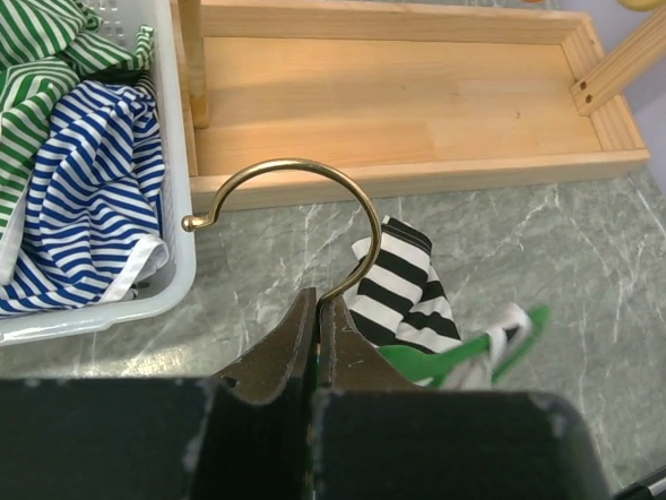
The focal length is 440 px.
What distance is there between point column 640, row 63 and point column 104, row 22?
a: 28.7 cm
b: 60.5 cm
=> b
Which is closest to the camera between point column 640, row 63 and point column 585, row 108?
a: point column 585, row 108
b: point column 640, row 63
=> b
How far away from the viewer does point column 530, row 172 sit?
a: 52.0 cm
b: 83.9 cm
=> a
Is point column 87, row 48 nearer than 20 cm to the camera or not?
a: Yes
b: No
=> b
